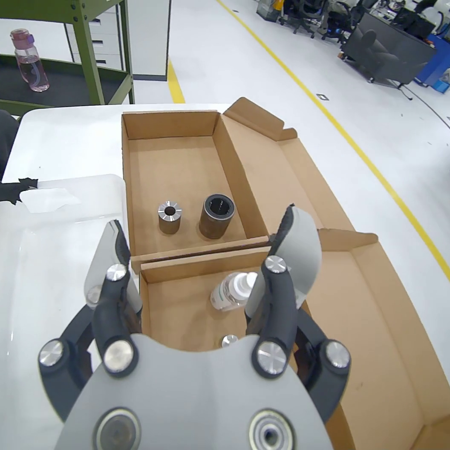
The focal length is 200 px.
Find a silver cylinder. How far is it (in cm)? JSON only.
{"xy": [170, 217], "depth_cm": 32.9}
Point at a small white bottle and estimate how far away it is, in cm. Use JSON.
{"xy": [233, 289], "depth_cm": 22.5}
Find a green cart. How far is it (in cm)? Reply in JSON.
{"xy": [85, 62], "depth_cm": 55.7}
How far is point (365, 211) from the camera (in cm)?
132.3
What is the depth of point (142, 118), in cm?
43.2
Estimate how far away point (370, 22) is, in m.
2.368
